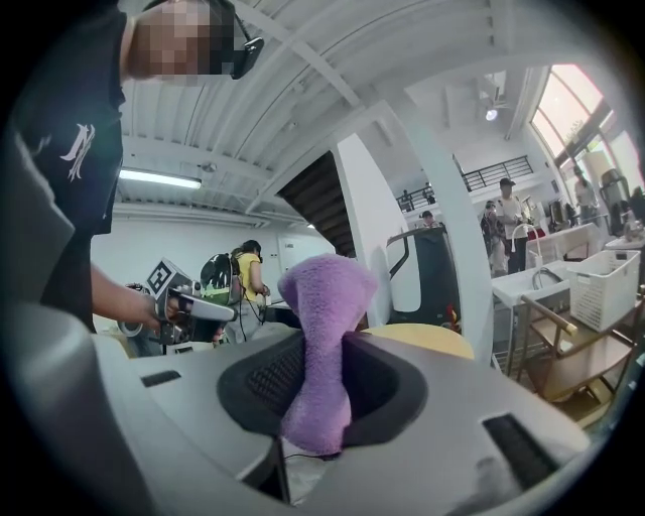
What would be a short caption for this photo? Gripper holding a fuzzy purple object in a busy workshop
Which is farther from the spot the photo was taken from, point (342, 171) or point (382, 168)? Point (382, 168).
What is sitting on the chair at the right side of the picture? It is a white plastic basket with holes in its sides.
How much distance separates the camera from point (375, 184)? ~7.9 ft.
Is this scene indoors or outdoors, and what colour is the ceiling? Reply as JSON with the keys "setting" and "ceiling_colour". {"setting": "indoors", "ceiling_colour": "white"}
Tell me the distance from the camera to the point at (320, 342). ~0.3 ft.
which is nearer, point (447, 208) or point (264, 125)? Point (447, 208).
